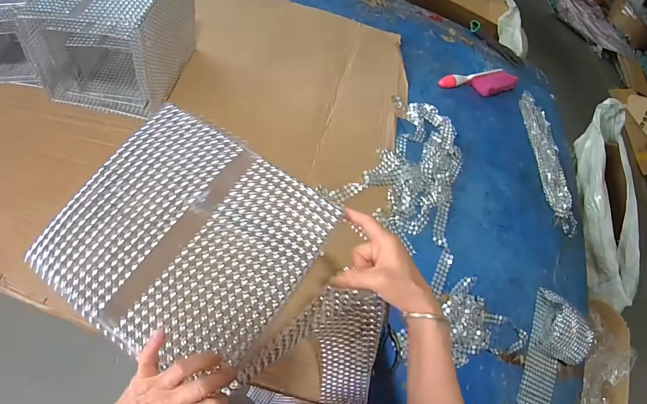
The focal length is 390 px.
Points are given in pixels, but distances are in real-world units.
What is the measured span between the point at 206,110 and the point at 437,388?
0.655 m

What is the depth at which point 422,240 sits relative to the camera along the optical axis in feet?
2.474

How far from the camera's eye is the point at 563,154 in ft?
3.379

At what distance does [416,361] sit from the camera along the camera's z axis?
38.5cm

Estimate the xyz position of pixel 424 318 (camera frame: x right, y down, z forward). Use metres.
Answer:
(0.111, 0.117, 0.390)

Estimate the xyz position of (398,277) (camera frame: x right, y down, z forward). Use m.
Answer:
(0.078, 0.074, 0.393)

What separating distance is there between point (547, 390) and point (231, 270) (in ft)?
2.449

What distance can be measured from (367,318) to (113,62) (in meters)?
0.753

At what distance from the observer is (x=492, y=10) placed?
4.866 ft

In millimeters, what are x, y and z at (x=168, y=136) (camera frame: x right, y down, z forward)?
(-176, -80, 424)

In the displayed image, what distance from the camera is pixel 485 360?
67.2cm

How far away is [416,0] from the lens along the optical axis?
141.3 centimetres

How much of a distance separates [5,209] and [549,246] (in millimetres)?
1200

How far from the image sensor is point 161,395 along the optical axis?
28.2 centimetres

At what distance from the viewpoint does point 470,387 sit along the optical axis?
0.641 metres

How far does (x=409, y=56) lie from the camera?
3.368 ft
